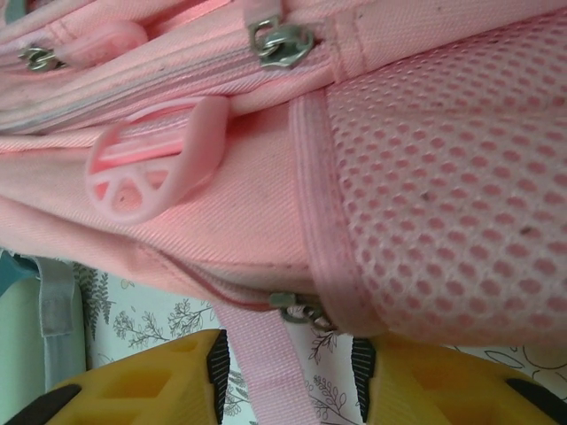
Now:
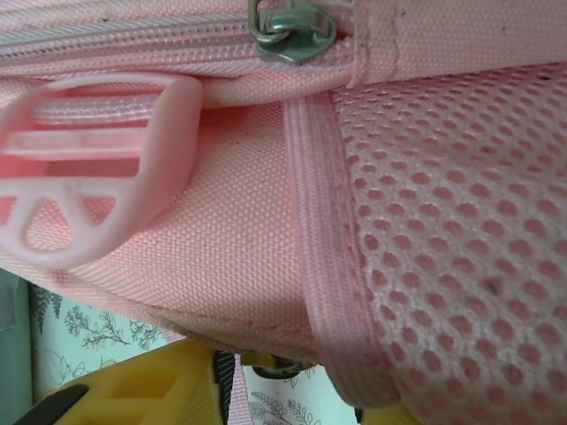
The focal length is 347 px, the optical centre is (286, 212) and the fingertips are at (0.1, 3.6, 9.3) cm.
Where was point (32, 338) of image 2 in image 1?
[86, 344]
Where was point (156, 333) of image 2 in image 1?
[191, 327]
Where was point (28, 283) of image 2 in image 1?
[83, 294]
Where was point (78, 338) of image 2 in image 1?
[125, 340]
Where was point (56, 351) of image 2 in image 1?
[106, 355]
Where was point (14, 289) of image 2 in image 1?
[70, 299]
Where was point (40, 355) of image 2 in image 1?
[93, 360]
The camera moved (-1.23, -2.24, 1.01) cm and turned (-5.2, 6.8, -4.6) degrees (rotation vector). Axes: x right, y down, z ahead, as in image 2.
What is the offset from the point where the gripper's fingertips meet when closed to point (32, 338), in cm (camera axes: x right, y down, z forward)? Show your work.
Match in image 1: (86, 344)
Lens distortion: small
Corrected for the turn = (86, 344) rotated by (5.2, -6.8, 4.6) degrees = (24, 299)
Shift in y = 299 − 338 = -39 px
Pixels from centre = 299 − 212 = 87 px
Depth = (focal length × move down − pixels from centre × move ahead) / shift = (347 × (-2.24) − 87 × 1.01) / (-39) = (-777.28 − 87.87) / (-39) = -865.15 / (-39) = 22.2 cm
Right of the camera ≈ -16.5 cm
Down from the camera ≈ 8.2 cm
From the fingertips = (right, down, depth) − fingertips = (-16.5, 8.2, 22.2) − (0.1, 3.6, 9.3) = (-16.6, 4.6, 12.9) cm
If I closed now, would that point be between the fingertips? no
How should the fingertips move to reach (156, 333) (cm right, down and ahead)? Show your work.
Match in image 1: (191, 327)
Lens distortion: small
Corrected for the turn = (191, 327) rotated by (5.2, -6.8, 4.6) degrees = (140, 287)
Shift in y = 287 − 333 = -46 px
Pixels from centre = 287 − 212 = 75 px
Depth = (focal length × move down − pixels from centre × move ahead) / shift = (347 × (-2.24) − 75 × 1.01) / (-46) = (-777.28 − 75.75) / (-46) = -853.03 / (-46) = 18.5 cm
Right of the camera = (x − centre x) × depth / focal length = (156 − 286) × 18.5 / 347 = -6.9 cm
Down from the camera = (y − centre y) × depth / focal length = (333 − 212) × 18.5 / 347 = 6.5 cm
From the fingertips = (right, down, depth) − fingertips = (-6.9, 6.5, 18.5) − (0.1, 3.6, 9.3) = (-7.0, 2.9, 9.2) cm
If I closed now, would that point be between the fingertips? no
